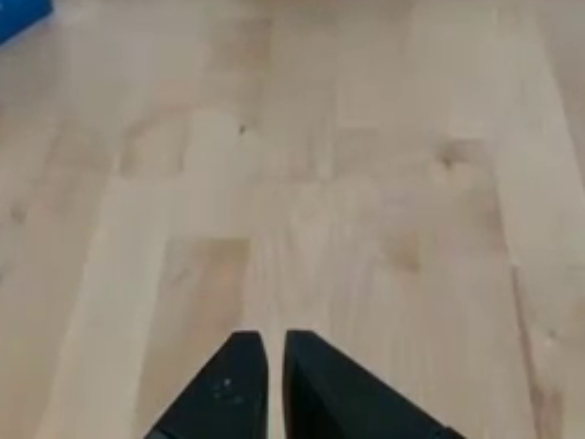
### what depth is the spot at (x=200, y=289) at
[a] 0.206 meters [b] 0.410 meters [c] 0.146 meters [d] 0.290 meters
[b] 0.410 meters

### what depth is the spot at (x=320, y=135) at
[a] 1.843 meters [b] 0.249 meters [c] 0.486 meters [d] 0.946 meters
[c] 0.486 meters

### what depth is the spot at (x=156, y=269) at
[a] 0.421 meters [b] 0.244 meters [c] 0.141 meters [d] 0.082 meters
[a] 0.421 meters

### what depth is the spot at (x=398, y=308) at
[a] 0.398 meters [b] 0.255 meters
[a] 0.398 meters

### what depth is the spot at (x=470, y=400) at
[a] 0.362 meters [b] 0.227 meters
[a] 0.362 meters

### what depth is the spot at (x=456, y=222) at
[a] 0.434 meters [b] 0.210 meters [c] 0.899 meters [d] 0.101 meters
[a] 0.434 meters

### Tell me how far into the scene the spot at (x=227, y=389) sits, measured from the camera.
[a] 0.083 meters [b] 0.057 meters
[a] 0.083 meters

